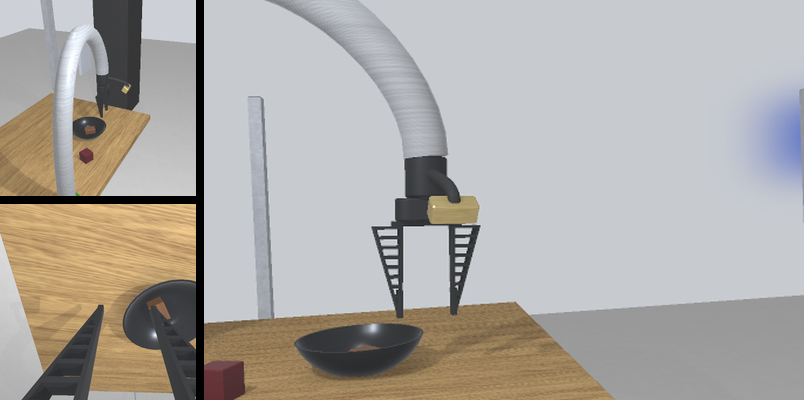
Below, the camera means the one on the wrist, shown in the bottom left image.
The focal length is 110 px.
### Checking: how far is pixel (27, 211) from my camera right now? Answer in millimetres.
Roughly 166 mm from the viewpoint.

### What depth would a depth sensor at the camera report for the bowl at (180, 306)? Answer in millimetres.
Around 202 mm.

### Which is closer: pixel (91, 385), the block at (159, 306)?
Should be the block at (159, 306).

